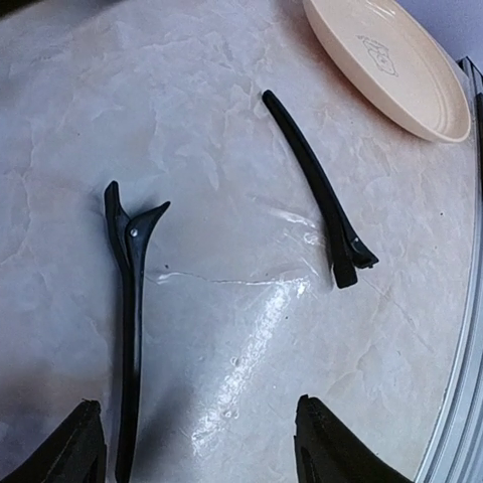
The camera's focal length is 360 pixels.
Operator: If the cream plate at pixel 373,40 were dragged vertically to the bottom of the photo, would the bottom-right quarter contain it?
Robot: yes
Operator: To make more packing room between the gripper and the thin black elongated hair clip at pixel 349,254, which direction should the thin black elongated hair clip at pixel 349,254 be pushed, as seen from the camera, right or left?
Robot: right
